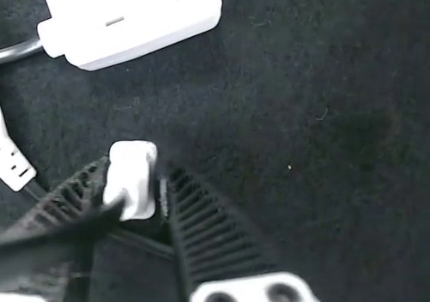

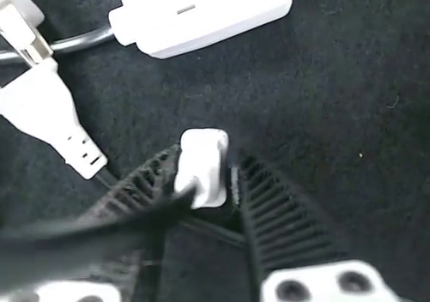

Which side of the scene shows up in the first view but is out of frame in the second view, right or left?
Right.
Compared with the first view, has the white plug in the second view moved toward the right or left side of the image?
Right.
